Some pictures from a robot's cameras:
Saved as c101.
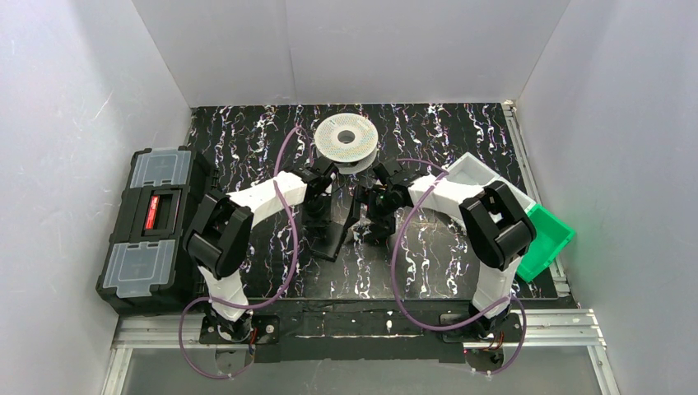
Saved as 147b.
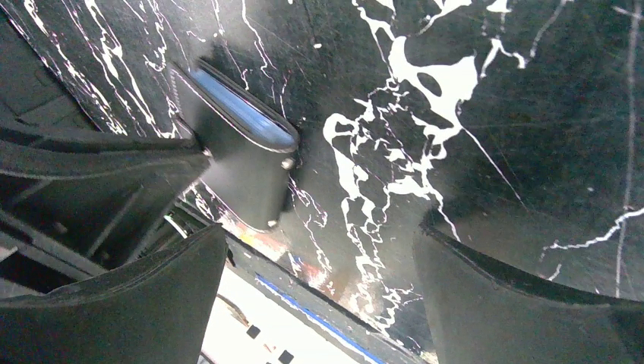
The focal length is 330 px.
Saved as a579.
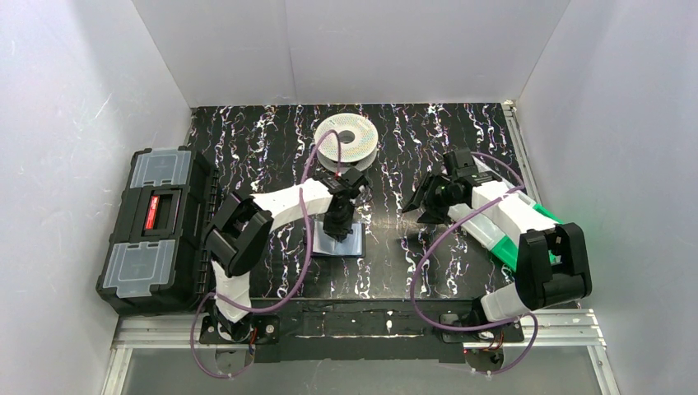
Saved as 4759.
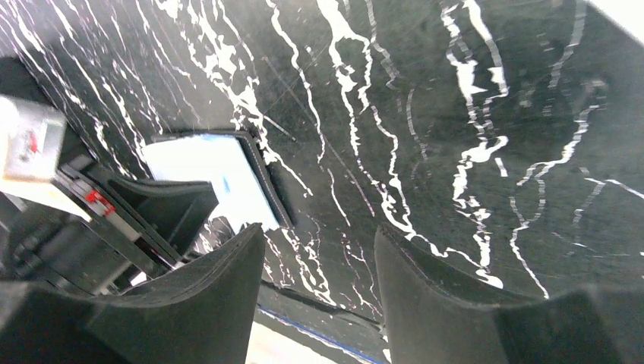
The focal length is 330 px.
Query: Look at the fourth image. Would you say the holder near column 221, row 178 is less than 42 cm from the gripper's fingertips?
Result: yes
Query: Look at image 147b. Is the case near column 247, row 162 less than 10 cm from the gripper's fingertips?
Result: yes
